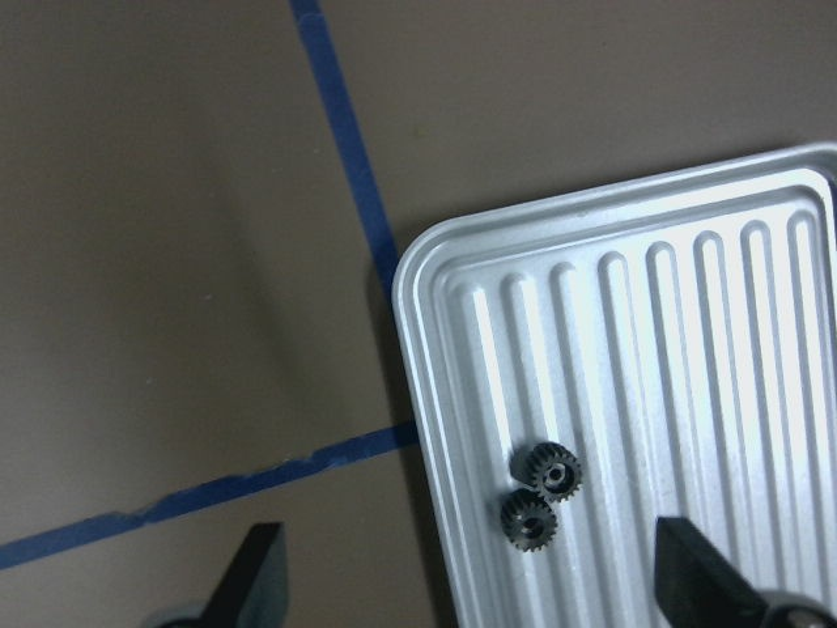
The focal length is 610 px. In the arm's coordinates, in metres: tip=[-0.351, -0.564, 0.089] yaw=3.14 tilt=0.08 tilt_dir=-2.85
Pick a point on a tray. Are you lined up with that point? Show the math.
Tray: pixel (680, 342)
Going straight down, the gripper lands at: (436, 444)
Gap right in the picture ≈ 0.102 m
Gap up in the picture ≈ 0.036 m
Picture right, in the arm's axes = (cos(yaw), sin(yaw)) = (cos(3.14), sin(3.14)) = (-1.000, 0.002)
Picture up, in the arm's axes = (-sin(yaw), cos(yaw)) = (-0.002, -1.000)
Move = gap right · picture right + gap up · picture up = 0.102 · (-1.000, 0.002) + 0.036 · (-0.002, -1.000) = (-0.102, -0.036) m
New position = tip + move = (-0.351, -0.564) + (-0.102, -0.036) = (-0.453, -0.600) m
Distance to move = √((-0.102)² + (-0.036)²) = 0.108 m
Lined up (within 0.02 m)? 0.108 ≥ 0.02, so no
